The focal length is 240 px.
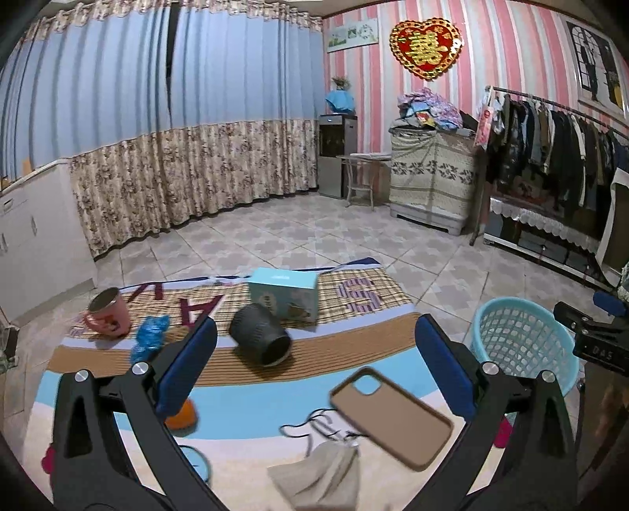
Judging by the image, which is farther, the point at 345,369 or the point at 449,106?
the point at 449,106

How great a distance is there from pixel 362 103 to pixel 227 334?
2973 mm

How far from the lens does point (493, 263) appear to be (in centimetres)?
144.5

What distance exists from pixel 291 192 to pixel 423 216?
1.644 meters

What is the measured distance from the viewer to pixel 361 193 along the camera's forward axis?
111.34 inches

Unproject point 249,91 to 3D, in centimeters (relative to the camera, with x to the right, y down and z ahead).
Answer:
(-69.1, -170.7, 214.8)

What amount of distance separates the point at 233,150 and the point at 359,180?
148.3 centimetres

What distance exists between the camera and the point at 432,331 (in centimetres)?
8.7

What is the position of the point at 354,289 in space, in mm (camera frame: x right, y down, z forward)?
(78, 76, 464)

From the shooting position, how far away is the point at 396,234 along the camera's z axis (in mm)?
1933

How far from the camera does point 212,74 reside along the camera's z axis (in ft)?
5.886

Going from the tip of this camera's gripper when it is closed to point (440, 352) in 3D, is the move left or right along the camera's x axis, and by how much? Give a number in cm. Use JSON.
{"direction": "right", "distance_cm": 4.9}

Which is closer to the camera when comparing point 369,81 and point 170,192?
point 170,192

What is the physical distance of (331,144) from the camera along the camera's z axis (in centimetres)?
273.5

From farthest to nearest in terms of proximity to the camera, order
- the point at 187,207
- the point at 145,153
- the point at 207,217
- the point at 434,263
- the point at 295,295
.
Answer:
the point at 207,217, the point at 187,207, the point at 145,153, the point at 434,263, the point at 295,295

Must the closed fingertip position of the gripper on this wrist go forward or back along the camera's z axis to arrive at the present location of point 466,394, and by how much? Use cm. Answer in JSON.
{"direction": "back", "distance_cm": 7.3}

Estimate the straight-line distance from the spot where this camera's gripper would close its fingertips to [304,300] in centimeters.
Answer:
24.4

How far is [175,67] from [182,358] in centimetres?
256.3

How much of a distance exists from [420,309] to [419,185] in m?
1.286

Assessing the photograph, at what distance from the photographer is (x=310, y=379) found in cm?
28.6

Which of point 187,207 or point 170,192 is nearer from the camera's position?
point 170,192

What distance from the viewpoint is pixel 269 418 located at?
0.758 feet

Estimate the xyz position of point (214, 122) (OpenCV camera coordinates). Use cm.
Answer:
(-99.7, -127.4, 204.9)

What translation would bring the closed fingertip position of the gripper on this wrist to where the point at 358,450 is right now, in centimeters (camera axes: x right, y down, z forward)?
(4.8, 17.9, 6.0)

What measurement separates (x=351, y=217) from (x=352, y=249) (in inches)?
27.22

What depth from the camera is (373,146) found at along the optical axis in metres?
2.663

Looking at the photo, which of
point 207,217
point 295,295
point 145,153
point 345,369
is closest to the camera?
point 345,369
